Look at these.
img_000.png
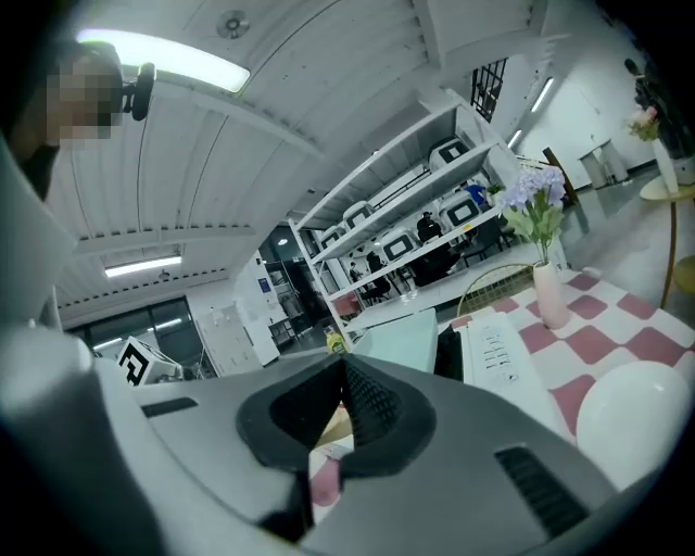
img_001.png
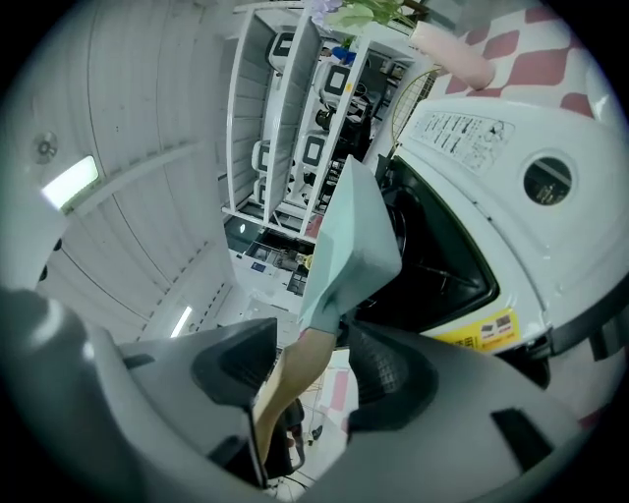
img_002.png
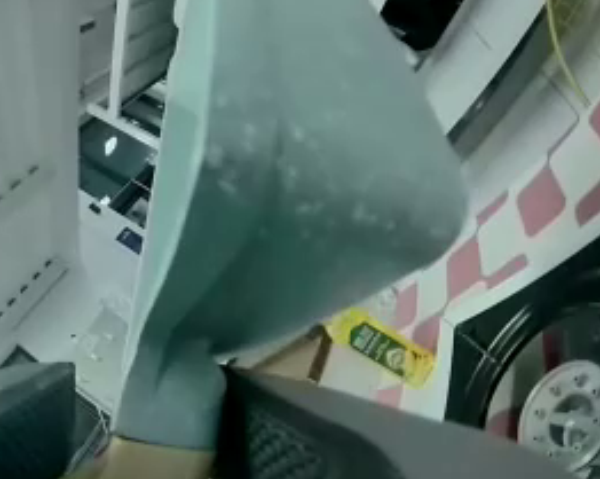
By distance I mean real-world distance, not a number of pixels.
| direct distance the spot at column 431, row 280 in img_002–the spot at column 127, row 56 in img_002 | 1.42 m |
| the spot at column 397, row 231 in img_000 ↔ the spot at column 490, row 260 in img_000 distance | 0.93 m |
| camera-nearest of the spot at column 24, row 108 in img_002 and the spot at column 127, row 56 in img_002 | the spot at column 127, row 56 in img_002 |
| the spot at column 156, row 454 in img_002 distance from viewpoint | 0.07 m |
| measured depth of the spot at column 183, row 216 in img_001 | 1.89 m |
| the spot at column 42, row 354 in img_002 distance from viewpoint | 3.21 m |
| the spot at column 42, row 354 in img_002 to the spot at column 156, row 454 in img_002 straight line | 4.45 m |
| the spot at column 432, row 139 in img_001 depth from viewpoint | 0.10 m |
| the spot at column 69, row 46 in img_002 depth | 1.82 m |
